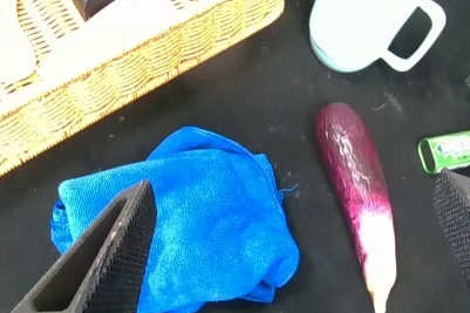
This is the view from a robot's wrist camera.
Quick one: is the vegetable under 2.6 inches wide? True or false?
true
What is the length of the vegetable at its widest or tallest, whichever is longer?
5.9 inches
Estimate the distance from the camera to the blue cloth.
9.9 inches
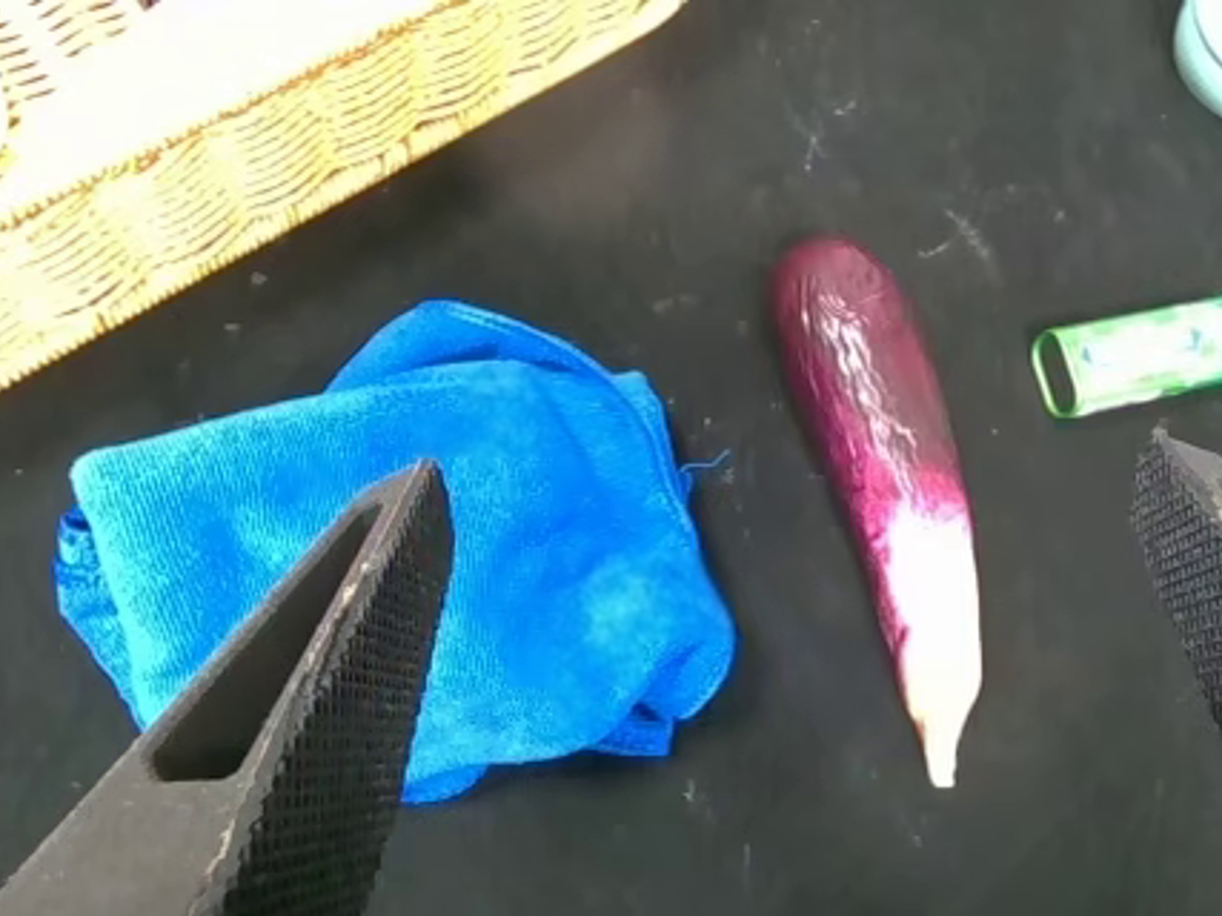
Estimate the distance from the camera to the blue cloth.
9.2 inches
